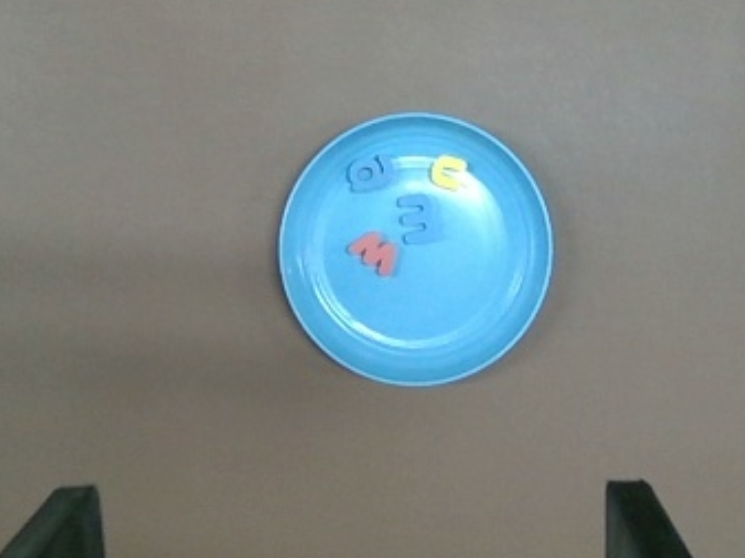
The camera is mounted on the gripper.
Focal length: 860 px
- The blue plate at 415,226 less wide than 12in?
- yes
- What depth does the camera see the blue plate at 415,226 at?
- 63cm
